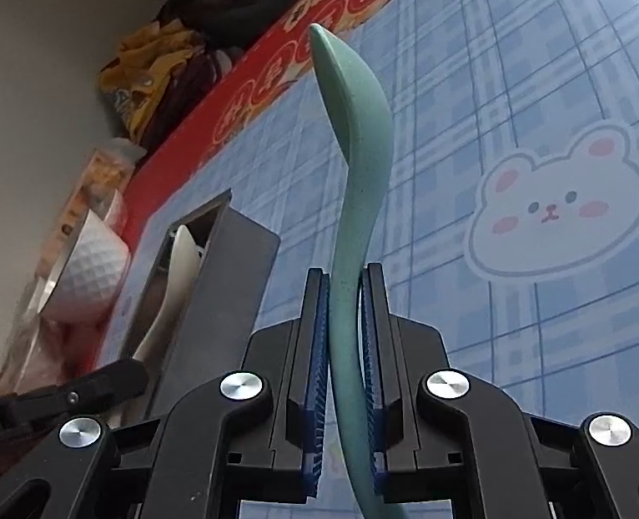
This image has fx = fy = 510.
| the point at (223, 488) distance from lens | 6.9 centimetres |
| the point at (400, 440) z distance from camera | 7.8 centimetres |
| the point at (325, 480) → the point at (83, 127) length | 107.8 centimetres |
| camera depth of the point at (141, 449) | 8.1 centimetres |
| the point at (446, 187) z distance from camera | 19.5 centimetres |
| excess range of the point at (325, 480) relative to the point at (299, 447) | 9.7 centimetres |
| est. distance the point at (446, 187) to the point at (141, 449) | 15.2 centimetres |
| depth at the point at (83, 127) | 104.3 centimetres |
